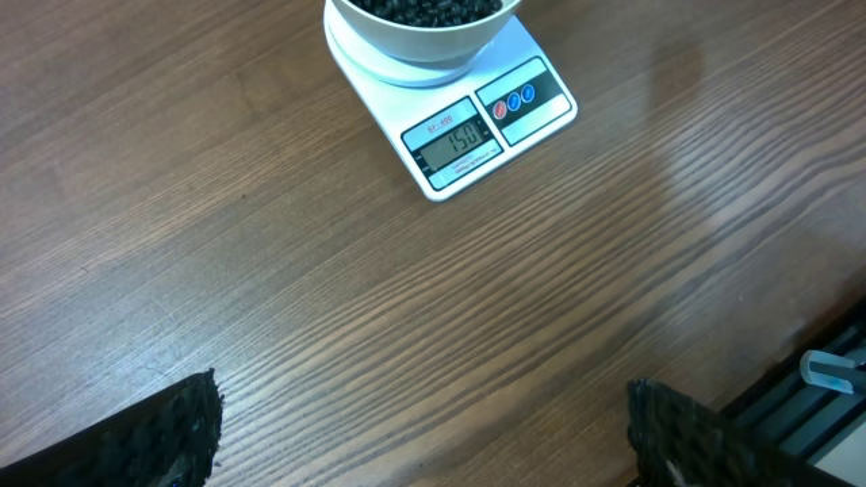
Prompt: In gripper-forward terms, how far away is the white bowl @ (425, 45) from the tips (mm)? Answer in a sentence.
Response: I'd say 252 mm.

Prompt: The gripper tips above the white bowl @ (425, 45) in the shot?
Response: No.

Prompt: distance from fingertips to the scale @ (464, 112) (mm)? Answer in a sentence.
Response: The scale is 295 mm away.

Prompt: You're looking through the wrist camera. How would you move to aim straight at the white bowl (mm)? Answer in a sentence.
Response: Translate 6 mm left and 63 mm up.

